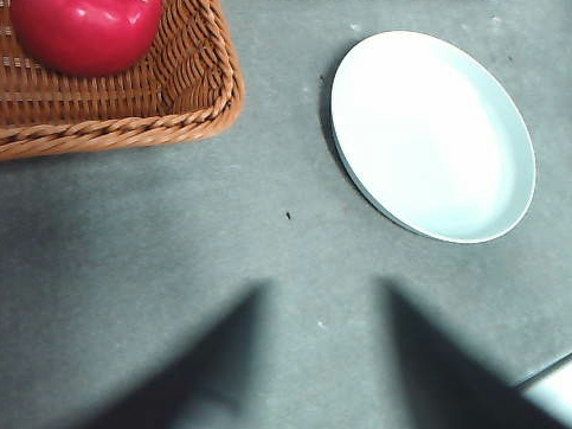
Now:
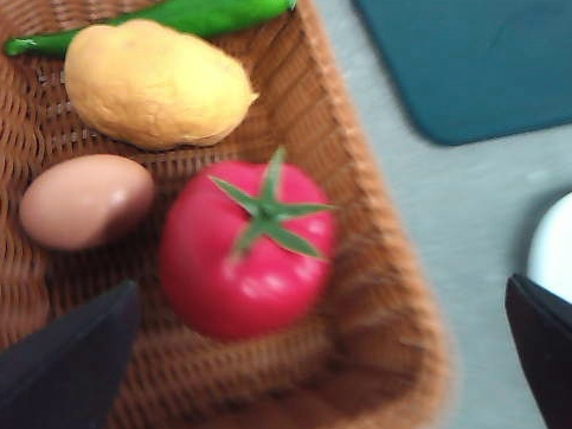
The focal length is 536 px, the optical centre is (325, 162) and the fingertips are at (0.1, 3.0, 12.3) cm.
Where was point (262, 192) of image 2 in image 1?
out of view
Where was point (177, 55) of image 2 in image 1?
out of view
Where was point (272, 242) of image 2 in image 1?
out of view
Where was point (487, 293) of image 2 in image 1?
[301, 99]
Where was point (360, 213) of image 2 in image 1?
out of view
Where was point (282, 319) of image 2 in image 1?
[113, 47]
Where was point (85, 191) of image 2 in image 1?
out of view
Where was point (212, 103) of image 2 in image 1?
out of view
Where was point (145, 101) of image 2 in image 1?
out of view
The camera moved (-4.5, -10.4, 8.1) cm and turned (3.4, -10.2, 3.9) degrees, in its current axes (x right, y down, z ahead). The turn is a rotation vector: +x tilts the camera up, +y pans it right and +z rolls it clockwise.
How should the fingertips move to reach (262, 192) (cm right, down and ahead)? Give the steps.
Match in image 1: out of view, so can't triangulate
Depth by eye: about 23.6 cm
Right of the camera = (x - centre x) * depth / focal length = (262 - 325) * 23.6 / 536 = -2.8 cm
Down from the camera = (y - centre y) * depth / focal length = (192 - 162) * 23.6 / 536 = 1.3 cm
Offset = (right, down, depth) - fingertips = (-2.8, 1.3, 23.6) - (0.1, 3.0, 12.3) = (-2.9, -1.7, 11.3) cm
Between the fingers? no
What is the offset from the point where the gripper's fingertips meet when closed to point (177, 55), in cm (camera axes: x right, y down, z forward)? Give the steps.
Match in image 1: out of view, so can't triangulate
Depth by eye: about 27.4 cm
Right of the camera = (x - centre x) * depth / focal length = (177 - 325) * 27.4 / 536 = -7.6 cm
Down from the camera = (y - centre y) * depth / focal length = (55 - 162) * 27.4 / 536 = -5.5 cm
Offset = (right, down, depth) - fingertips = (-7.6, -5.5, 27.4) - (0.1, 3.0, 12.3) = (-7.7, -8.5, 15.1) cm
Between the fingers? no
